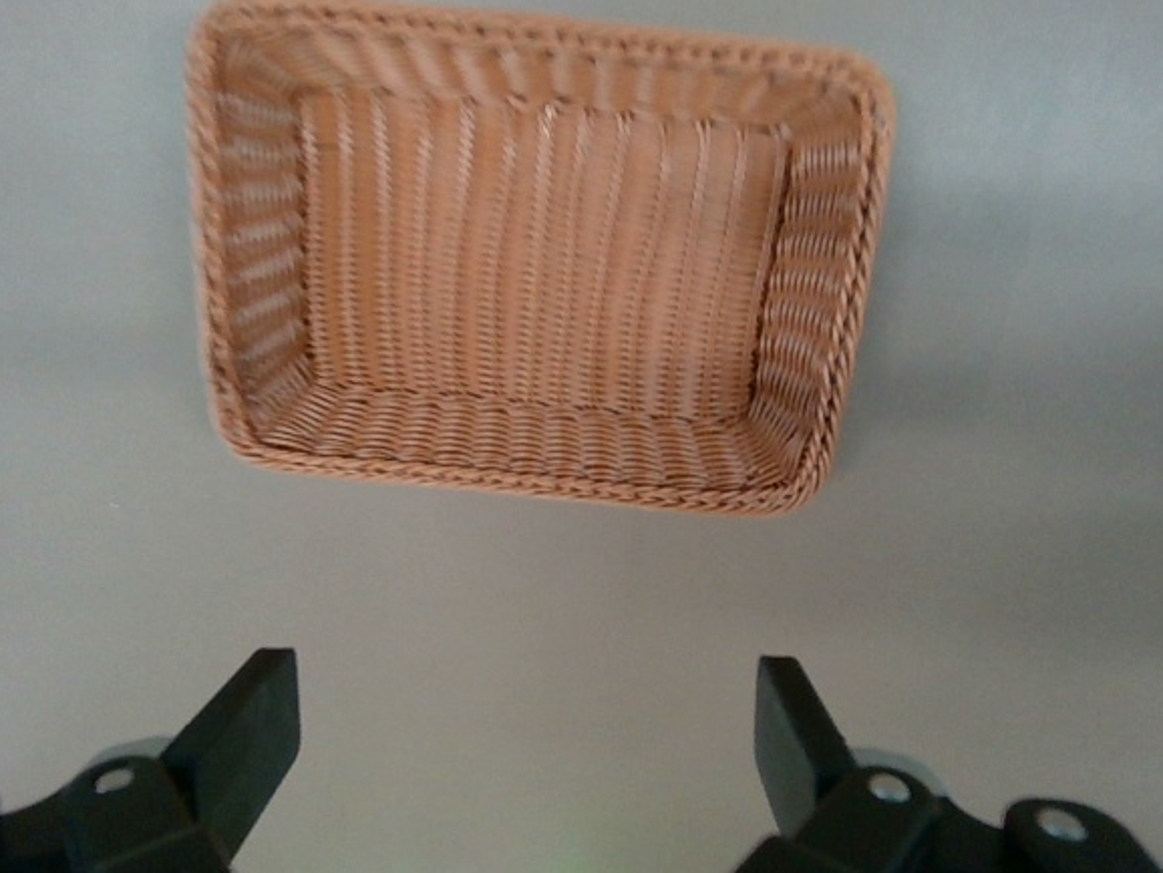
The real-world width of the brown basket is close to 0.244m.
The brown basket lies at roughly 0.456m from the camera.
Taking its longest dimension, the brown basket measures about 0.345m.
